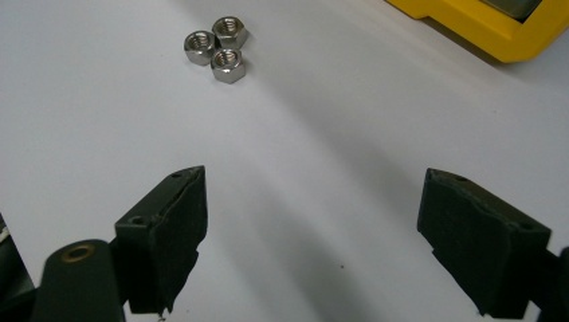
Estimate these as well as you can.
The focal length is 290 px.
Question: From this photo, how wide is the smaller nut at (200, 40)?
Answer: 2.0 centimetres

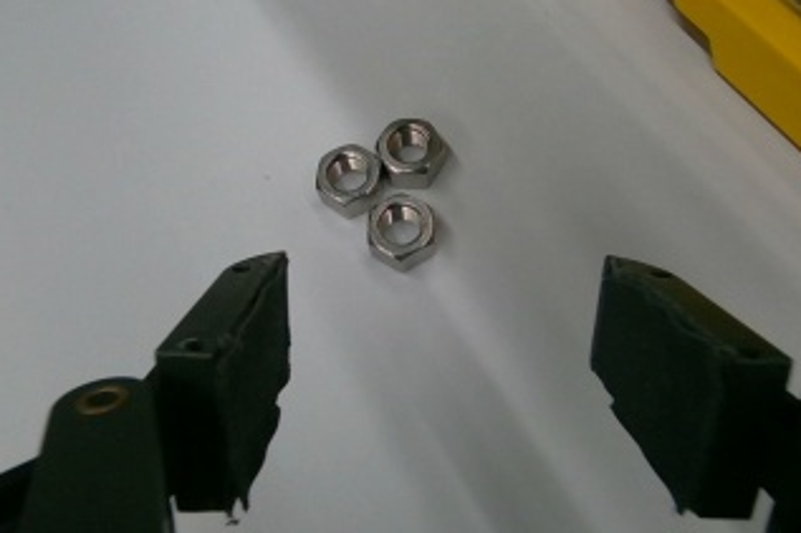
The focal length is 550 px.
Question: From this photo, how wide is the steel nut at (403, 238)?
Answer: 2.0 centimetres

